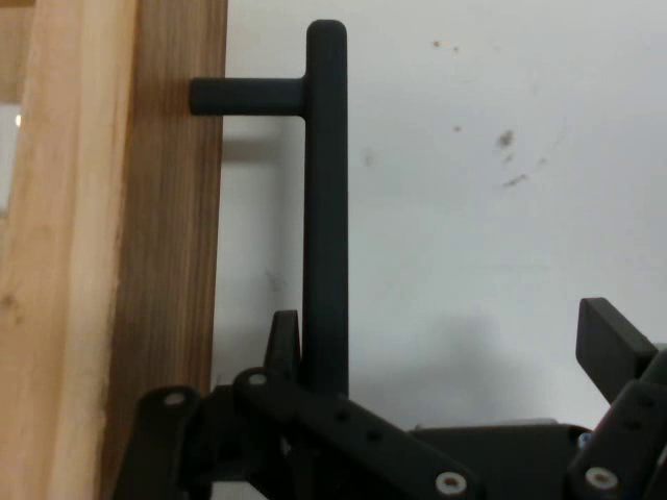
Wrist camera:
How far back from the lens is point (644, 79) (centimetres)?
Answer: 29
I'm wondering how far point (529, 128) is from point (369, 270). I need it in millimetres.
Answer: 97
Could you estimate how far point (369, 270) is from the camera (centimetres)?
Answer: 27
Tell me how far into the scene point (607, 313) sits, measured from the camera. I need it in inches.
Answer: 7
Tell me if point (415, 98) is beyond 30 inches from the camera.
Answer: No.
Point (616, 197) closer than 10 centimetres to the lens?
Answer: No.
